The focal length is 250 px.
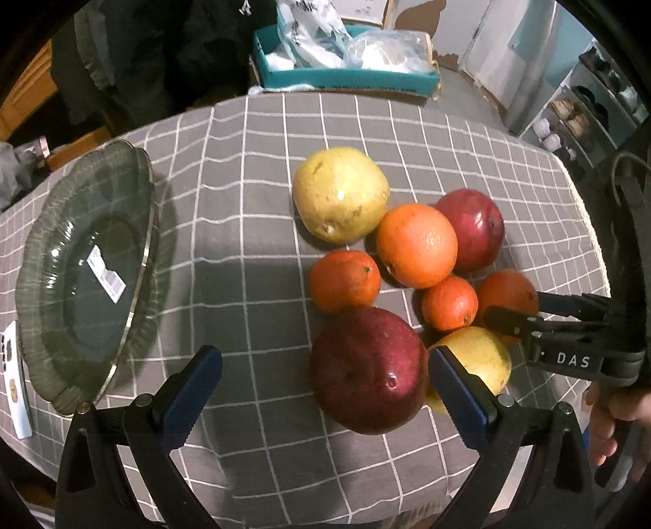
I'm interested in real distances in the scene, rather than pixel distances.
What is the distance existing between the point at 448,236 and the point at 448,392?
0.337ft

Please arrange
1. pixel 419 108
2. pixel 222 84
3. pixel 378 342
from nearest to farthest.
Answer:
1. pixel 378 342
2. pixel 419 108
3. pixel 222 84

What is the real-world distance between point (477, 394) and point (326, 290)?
0.100 m

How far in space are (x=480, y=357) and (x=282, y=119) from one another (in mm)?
266

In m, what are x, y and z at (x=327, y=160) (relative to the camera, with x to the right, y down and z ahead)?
(0.002, -0.070, 0.143)

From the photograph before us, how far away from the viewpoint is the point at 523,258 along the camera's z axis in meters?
0.229

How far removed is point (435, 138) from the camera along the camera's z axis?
24.8cm

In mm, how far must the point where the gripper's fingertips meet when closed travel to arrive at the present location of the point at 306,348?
36

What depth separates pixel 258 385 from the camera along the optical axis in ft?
0.465

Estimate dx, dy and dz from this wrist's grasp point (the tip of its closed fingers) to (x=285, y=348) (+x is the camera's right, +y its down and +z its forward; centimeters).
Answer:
(-2.5, 1.4, 2.6)

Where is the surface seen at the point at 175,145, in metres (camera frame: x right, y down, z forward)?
(-0.153, -0.133, 0.199)

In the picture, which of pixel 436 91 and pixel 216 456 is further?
pixel 436 91

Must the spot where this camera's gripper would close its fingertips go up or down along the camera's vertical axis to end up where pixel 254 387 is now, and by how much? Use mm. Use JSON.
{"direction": "down", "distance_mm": 35}

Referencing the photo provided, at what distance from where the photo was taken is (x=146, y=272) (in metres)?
0.118

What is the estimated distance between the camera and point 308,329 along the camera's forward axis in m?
0.166

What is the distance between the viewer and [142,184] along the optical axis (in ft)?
0.516

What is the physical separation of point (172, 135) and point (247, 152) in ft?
0.338

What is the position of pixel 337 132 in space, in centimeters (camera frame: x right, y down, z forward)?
(1.5, -14.8, 22.9)

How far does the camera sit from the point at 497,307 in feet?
0.499

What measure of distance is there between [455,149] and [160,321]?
1.155 ft

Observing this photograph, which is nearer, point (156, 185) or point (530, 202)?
point (156, 185)

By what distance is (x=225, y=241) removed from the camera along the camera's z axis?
0.167 meters

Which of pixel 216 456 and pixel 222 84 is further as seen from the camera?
pixel 222 84

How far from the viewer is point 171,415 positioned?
0.199 feet

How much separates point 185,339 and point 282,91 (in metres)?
0.389

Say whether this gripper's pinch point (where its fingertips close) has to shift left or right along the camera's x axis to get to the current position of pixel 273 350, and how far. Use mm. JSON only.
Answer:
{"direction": "left", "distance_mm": 32}

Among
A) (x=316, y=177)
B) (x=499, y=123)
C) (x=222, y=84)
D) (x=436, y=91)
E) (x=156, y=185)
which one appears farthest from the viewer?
(x=499, y=123)
